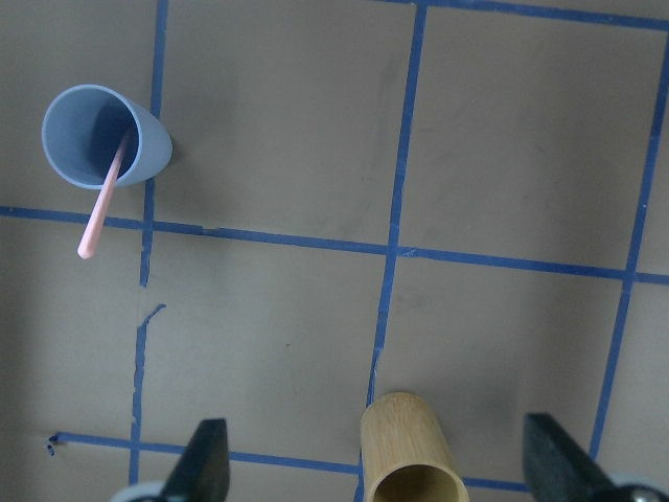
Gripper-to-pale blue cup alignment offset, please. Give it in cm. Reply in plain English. Shift it 23.0 cm to the left and 14.7 cm up.
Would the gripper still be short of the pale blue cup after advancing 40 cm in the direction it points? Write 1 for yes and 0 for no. 0
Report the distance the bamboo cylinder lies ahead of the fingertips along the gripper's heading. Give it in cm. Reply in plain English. Looks like 20.9 cm.
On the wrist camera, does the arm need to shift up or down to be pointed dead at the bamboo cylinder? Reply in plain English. Should be down.
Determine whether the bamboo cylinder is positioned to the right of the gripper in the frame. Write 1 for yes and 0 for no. 1
